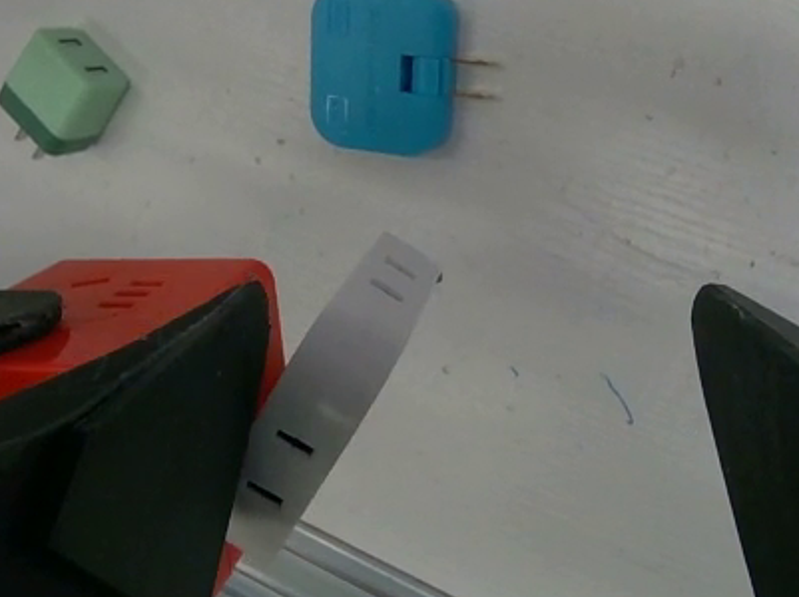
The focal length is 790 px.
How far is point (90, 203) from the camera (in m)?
0.39
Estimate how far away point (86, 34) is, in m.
0.36
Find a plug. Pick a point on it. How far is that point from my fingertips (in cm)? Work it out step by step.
Where the fingertips would meet: pixel (480, 303), depth ≈ 14.9 cm
Plug: pixel (62, 92), depth ≈ 34.1 cm
Forward = object depth - fingertip depth = 34.1 - 14.9 = 19.2 cm
Right of the fingertips ≈ -18.5 cm
Down from the fingertips ≈ -6.9 cm
Straight-line distance = √(forward² + right² + down²) = √(19.2² + (-18.5)² + (-6.9)²) = 27.5 cm
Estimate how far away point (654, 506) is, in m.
0.33
